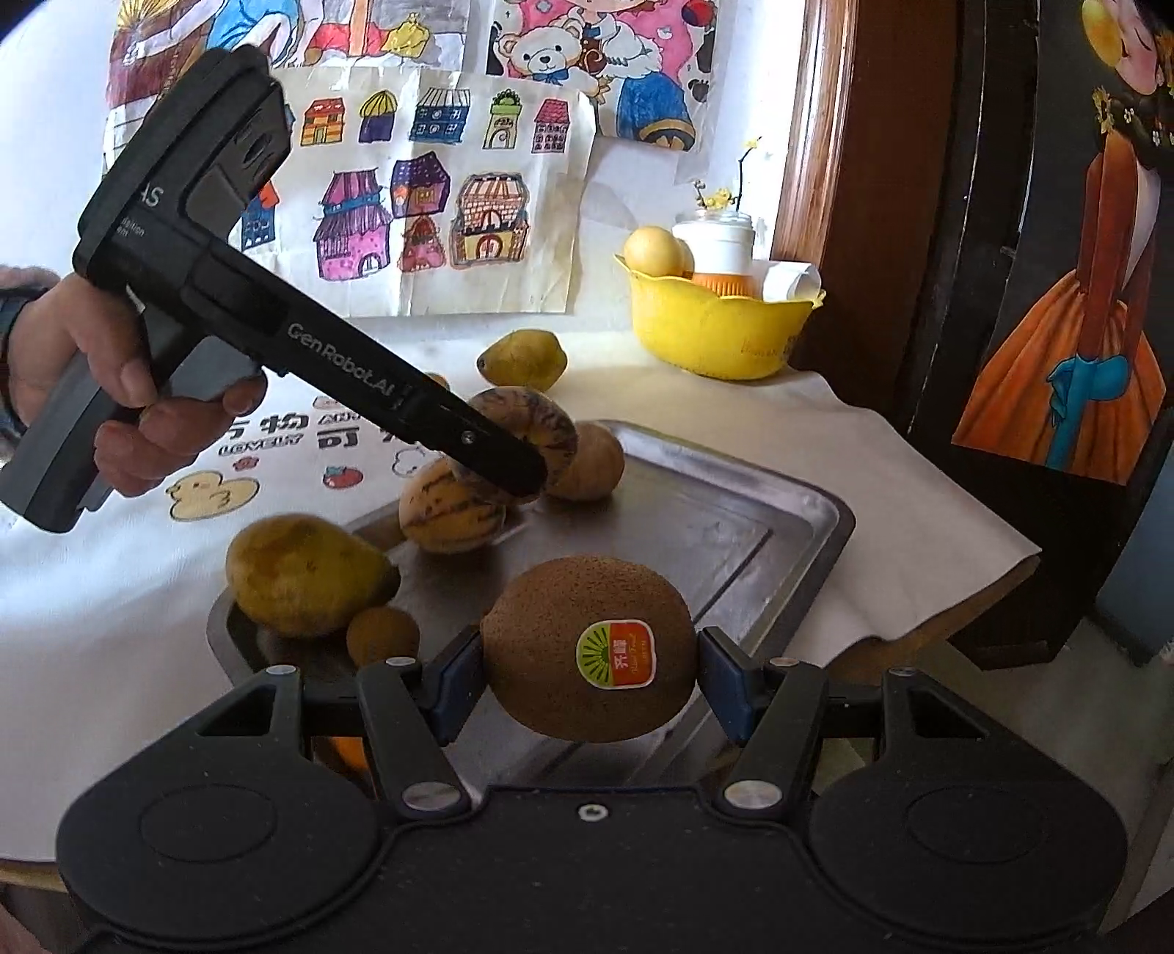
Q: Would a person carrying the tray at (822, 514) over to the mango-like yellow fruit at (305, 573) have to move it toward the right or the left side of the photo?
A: left
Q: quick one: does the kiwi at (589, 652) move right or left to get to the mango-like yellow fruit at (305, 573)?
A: left
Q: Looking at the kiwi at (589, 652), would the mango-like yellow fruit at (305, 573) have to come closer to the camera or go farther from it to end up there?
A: closer
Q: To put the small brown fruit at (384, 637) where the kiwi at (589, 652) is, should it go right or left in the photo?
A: right
